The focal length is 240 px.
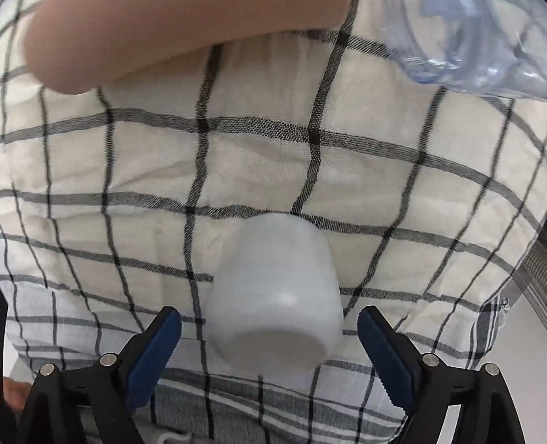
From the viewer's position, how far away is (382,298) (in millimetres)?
157

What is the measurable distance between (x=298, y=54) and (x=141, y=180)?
9.9cm

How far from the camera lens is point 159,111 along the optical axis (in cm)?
9.8

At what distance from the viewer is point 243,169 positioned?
0.113 metres

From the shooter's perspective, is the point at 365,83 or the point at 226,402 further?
the point at 226,402

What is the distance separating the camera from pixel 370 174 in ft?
0.369

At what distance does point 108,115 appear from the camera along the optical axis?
9.6 cm

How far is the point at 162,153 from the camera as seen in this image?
108 millimetres

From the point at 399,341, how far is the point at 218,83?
12.7 centimetres

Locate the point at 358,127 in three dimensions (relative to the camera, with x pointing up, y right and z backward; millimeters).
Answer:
(44, 39, -101)

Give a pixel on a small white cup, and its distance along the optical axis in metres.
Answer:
(276, 302), 0.082 metres

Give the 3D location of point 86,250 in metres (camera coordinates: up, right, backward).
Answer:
(-0.018, -0.138, -0.142)

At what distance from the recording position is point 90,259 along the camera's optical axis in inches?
5.73

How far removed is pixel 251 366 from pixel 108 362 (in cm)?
6.2

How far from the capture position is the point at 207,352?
0.201 meters

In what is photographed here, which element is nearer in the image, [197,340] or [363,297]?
[363,297]

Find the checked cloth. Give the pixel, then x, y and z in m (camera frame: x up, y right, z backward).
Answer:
[258,169], at (0.025, -0.007, -0.113)

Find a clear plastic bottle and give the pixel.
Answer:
(476,30)

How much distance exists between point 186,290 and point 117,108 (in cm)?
12.3
